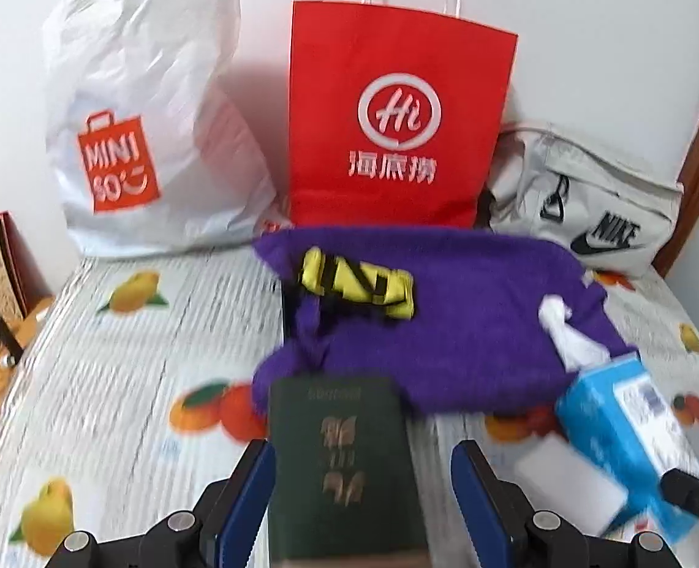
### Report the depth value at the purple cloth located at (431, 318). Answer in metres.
About 0.35 metres.

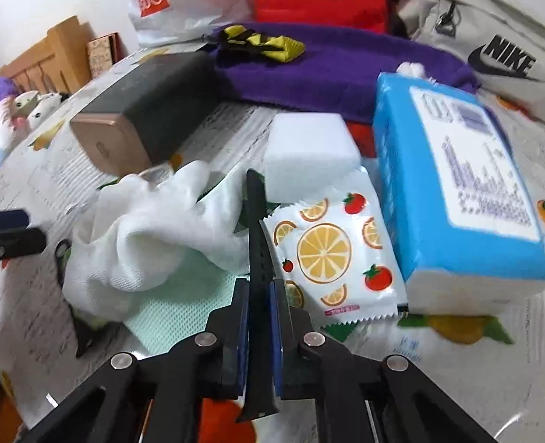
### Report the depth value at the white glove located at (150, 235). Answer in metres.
About 0.11 metres.

